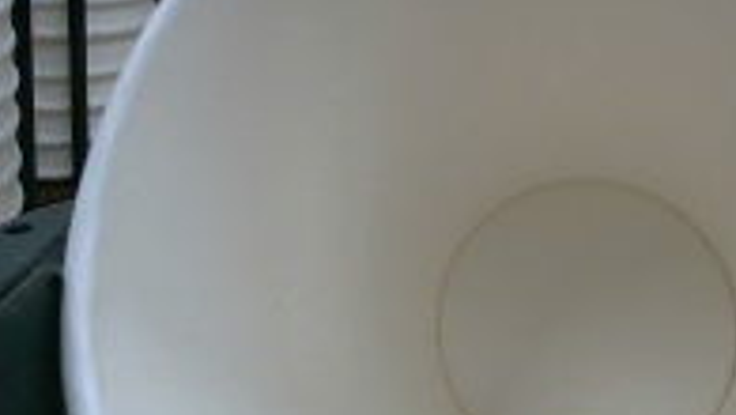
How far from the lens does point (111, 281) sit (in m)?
0.07

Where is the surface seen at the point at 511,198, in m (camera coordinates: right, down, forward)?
(0.022, -0.002, 0.126)

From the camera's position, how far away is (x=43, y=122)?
33.6 centimetres

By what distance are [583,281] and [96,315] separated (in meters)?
0.07

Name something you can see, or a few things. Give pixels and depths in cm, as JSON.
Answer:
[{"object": "cup", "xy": [598, 205], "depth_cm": 11.9}]

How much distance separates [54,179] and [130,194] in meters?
0.29

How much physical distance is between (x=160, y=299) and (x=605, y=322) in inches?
2.73

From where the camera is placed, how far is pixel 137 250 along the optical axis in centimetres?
7.7

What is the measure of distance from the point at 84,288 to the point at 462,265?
7.0 cm

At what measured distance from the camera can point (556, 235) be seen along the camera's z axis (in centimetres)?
12.4

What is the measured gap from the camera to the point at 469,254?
130 mm

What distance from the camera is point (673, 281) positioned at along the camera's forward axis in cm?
11.6

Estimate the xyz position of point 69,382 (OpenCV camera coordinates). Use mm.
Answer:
(-25, 15, 71)

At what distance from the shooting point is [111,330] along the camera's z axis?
0.243ft

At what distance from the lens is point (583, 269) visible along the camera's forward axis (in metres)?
0.12
